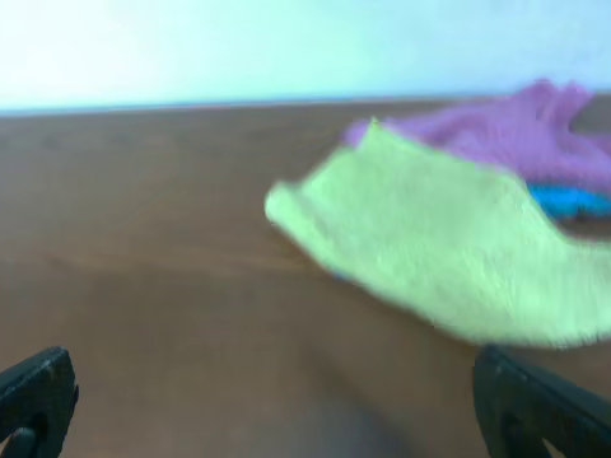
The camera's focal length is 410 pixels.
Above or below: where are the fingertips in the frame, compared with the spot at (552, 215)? Below.
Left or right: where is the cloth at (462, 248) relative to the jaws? Right.
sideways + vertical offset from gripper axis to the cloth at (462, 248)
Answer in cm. 14.3 cm right and 7.0 cm down.
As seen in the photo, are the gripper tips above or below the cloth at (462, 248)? Below.
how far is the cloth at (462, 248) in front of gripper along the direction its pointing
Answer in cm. 19.9 cm.
